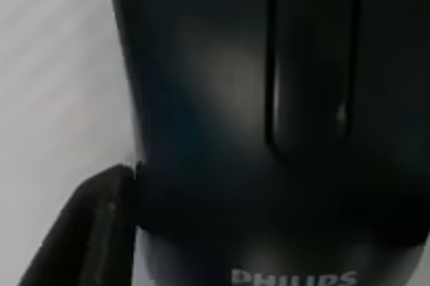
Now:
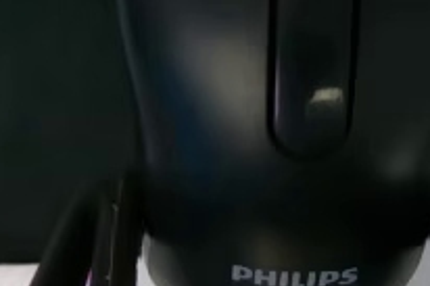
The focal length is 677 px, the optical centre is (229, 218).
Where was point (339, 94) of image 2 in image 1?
moved
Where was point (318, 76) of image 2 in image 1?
moved
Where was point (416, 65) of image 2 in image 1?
on the gripper
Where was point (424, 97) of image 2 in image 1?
on the gripper
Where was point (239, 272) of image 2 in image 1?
on the gripper
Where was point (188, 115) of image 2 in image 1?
on the gripper
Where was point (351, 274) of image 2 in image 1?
on the gripper
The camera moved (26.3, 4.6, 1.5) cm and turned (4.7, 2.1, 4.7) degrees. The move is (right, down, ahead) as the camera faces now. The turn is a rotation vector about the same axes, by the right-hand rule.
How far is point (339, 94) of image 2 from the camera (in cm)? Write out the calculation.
Same point in image 1: it moved, so can't triangulate
Depth by eye ~ 9.6 cm
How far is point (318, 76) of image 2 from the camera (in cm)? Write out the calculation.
Same point in image 1: it moved, so can't triangulate
Depth by eye ~ 9.4 cm
